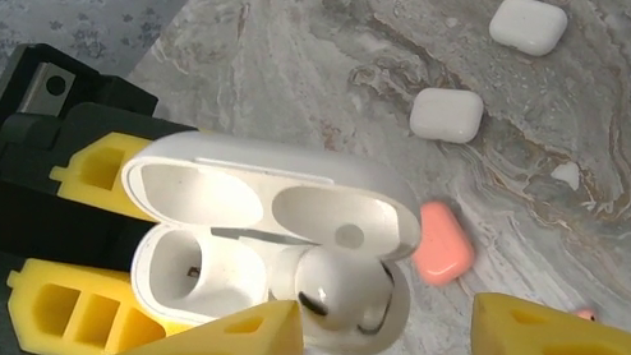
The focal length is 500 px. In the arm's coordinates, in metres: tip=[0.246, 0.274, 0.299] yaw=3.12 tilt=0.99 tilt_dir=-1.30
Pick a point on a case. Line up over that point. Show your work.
Case: pixel (284, 194)
Where the gripper would land: (401, 323)
Gap right in the image ≈ -0.013 m
Gap up in the image ≈ 0.022 m
Image right, in the arm's axes = (cos(yaw), sin(yaw)) = (cos(3.12), sin(3.12)) = (-1.000, 0.022)
Image up, in the arm's axes = (-sin(yaw), cos(yaw)) = (-0.022, -1.000)
Move = gap right · image right + gap up · image up = -0.013 · (-1.000, 0.022) + 0.022 · (-0.022, -1.000) = (0.013, -0.022) m
New position = tip + move = (0.246, 0.274) + (0.013, -0.022) = (0.259, 0.252) m
Length of the move = √(0.013² + (-0.022)²) = 0.026 m
Already lined up (within 0.02 m)? 0.026 ≥ 0.02, so no
